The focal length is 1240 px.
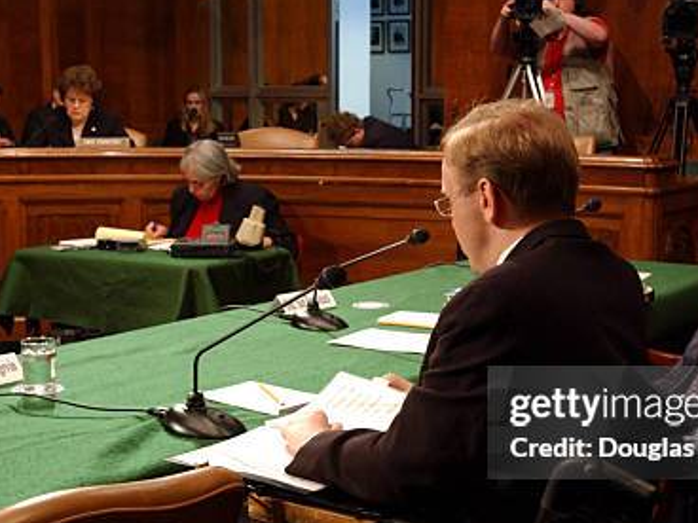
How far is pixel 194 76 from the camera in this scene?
407 inches

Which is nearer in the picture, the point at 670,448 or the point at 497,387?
the point at 497,387

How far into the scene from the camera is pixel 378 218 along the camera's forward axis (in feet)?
18.6

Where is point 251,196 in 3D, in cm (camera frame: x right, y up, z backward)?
(-40, 27, -514)

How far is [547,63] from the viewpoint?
6.70m

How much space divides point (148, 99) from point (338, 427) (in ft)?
28.2

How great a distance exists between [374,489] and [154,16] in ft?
29.6

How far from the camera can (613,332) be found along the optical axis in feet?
5.68

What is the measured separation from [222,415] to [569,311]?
678 mm

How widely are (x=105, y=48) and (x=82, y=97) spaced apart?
3326mm

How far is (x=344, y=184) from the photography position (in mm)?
5714

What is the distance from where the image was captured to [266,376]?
2.48 metres

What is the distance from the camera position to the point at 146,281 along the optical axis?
437cm

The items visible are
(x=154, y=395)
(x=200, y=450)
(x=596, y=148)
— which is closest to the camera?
(x=200, y=450)

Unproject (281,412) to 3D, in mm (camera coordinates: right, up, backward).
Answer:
(-119, -267, -2189)

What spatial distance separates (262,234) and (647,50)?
11.5 ft

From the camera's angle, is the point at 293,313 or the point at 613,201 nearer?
the point at 293,313

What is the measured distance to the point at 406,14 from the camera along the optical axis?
33.7ft

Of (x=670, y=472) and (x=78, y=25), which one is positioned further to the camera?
(x=78, y=25)

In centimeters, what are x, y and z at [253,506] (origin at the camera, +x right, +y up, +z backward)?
(-14, -35, -178)

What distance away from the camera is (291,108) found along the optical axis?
9.88m

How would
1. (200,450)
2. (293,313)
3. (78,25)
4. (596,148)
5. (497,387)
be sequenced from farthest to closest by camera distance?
(78,25) > (596,148) > (293,313) > (200,450) > (497,387)

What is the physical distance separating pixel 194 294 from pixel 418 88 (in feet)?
17.4
